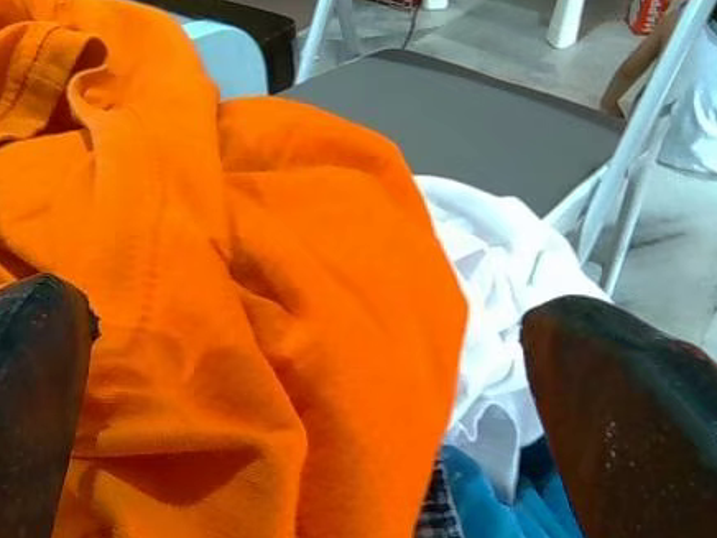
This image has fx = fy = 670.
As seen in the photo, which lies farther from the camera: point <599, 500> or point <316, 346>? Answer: Point <316, 346>
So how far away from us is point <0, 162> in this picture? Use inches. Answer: 6.7 in
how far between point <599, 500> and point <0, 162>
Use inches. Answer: 6.3 in
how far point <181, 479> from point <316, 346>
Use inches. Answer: 1.5 in
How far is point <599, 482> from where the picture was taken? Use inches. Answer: 3.3 in
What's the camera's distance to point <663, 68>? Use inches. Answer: 26.7 in
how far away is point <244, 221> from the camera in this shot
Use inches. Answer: 6.1 in
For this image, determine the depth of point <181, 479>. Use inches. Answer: 4.2 in
